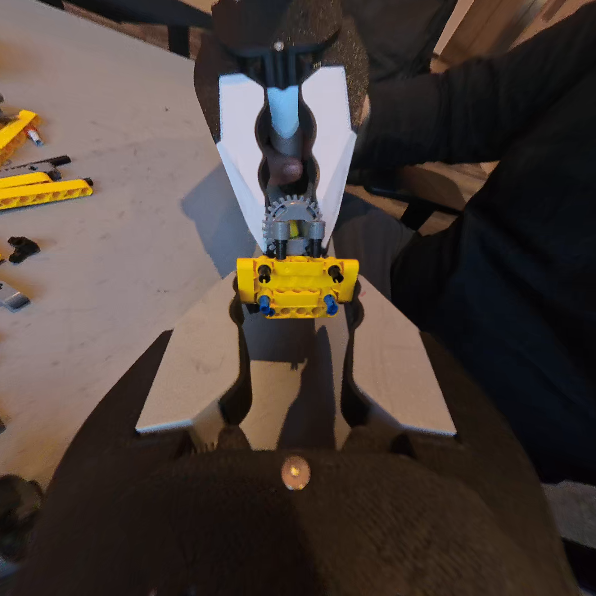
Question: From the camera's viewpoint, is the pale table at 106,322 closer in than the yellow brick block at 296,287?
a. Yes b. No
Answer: b

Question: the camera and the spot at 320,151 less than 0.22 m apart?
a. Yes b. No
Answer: a

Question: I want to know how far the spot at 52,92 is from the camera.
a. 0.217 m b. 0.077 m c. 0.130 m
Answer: a

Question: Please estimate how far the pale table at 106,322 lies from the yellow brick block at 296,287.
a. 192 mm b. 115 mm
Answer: b

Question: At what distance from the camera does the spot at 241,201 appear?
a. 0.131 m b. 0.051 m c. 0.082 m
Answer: a

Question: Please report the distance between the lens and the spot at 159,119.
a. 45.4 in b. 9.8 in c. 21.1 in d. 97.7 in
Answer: b

